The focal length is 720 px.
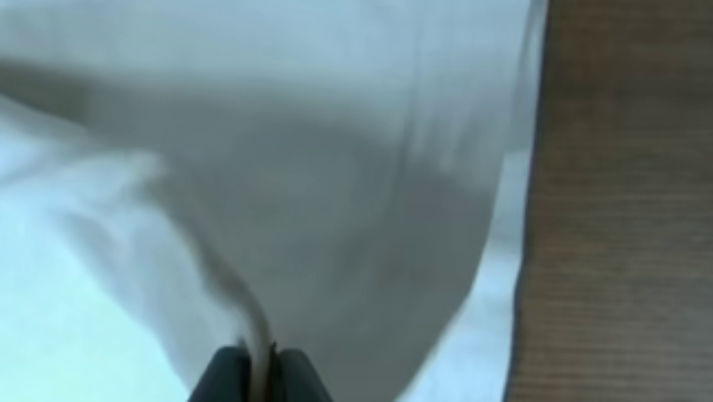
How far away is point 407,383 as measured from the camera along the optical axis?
0.224 meters

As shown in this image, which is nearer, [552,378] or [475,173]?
[475,173]

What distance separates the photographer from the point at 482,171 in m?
0.184

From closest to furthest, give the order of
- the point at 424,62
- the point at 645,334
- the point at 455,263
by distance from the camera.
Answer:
the point at 424,62
the point at 455,263
the point at 645,334

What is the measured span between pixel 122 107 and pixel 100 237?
3.8 cm

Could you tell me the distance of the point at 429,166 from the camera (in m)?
0.181

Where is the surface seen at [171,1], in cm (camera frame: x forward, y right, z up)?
(17.5, -4.7, 5.1)

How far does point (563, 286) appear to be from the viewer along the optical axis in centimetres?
21.6

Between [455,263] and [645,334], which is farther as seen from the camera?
[645,334]

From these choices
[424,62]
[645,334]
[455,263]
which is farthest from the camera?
[645,334]

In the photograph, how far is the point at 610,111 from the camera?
19.6cm

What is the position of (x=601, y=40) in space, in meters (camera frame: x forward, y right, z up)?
(0.189, 0.062, 0.041)

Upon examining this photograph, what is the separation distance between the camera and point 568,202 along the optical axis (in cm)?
20.6

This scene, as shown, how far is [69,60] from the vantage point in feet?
0.607

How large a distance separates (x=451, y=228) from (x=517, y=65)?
0.145 feet

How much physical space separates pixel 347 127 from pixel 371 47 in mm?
21

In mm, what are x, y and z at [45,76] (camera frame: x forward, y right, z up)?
(187, -86, 34)

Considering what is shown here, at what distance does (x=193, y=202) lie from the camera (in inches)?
7.44

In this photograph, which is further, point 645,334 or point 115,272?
point 645,334

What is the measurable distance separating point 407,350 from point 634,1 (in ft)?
0.360

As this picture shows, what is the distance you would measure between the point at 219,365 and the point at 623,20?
0.147m

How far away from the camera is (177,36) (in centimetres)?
17.5
